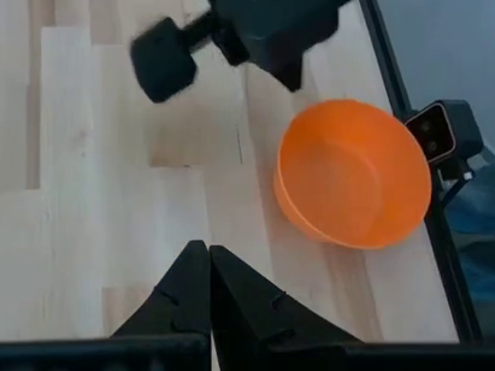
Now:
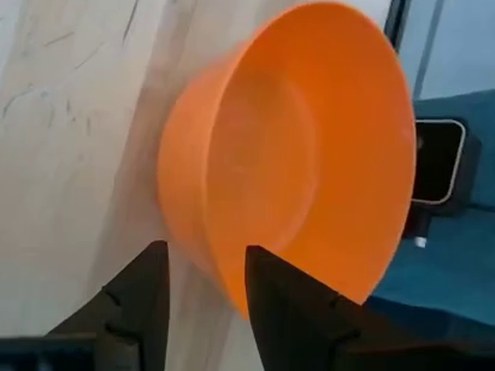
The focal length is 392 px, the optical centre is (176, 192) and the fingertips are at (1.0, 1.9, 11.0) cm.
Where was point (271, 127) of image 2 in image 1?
[329, 162]
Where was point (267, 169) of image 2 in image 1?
[339, 182]
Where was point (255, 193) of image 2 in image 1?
[338, 196]
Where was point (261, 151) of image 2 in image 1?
[330, 175]
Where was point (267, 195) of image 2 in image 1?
[346, 194]
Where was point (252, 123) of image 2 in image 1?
[316, 165]
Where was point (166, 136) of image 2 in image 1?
[276, 188]
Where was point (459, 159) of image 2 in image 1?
[449, 122]
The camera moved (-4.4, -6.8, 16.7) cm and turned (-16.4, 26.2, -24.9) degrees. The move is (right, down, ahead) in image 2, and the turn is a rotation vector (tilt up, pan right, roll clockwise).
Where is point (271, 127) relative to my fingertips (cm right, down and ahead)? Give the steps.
Match in image 1: (329, 162)
Lens distortion: small
Corrected for the turn = (329, 162) rotated by (16.4, -26.2, 24.9) degrees = (172, 81)
Disparity in x = 172 - 271 = -99 px
Pixels from centre = 172 - 176 = -4 px
Depth = (focal length * move right - pixels from centre * move ahead) / disparity = (392 * (-4.4) - (-4) * 16.7) / (-99) = (-1724.8 - (-66.8)) / (-99) = -1658 / (-99) = 16.7 cm
Right of the camera = (x - centre x) * depth / focal length = (271 - 176) * 16.7 / 392 = 4.0 cm
Down from the camera = (y - centre y) * depth / focal length = (127 - 192) * 16.7 / 392 = -2.8 cm
Offset = (right, down, depth) - fingertips = (4.0, -2.8, 16.7) - (1.0, 1.9, 11.0) = (3.0, -4.7, 5.7) cm
If I closed now, would that point be between the fingertips? no
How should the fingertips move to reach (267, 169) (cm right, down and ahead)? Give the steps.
Match in image 1: (339, 182)
Lens distortion: small
Corrected for the turn = (339, 182) rotated by (16.4, -26.2, 24.9) degrees = (171, 103)
Disparity in x = 171 - 267 = -96 px
Pixels from centre = 171 - 176 = -5 px
Depth = (focal length * move right - pixels from centre * move ahead) / disparity = (392 * (-4.4) - (-5) * 16.7) / (-96) = (-1724.8 - (-83.5)) / (-96) = -1641.3 / (-96) = 17.1 cm
Right of the camera = (x - centre x) * depth / focal length = (267 - 176) * 17.1 / 392 = 4.0 cm
Down from the camera = (y - centre y) * depth / focal length = (169 - 192) * 17.1 / 392 = -1.0 cm
Offset = (right, down, depth) - fingertips = (4.0, -1.0, 17.1) - (1.0, 1.9, 11.0) = (3.0, -2.9, 6.1) cm
If I closed now, would that point be between the fingertips? no
